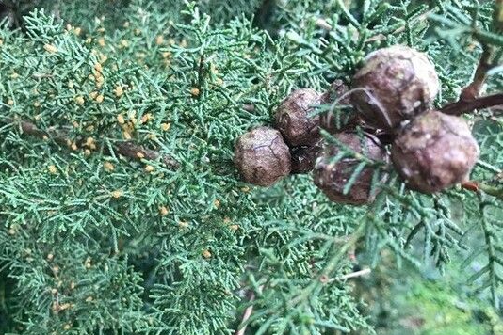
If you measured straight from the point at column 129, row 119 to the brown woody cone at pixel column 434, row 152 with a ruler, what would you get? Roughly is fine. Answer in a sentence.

The distance is about 0.15 meters.

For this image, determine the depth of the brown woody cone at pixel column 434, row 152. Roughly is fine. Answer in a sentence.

It's about 0.31 meters away.

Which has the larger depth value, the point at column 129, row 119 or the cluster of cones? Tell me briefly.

The point at column 129, row 119, I'd say.

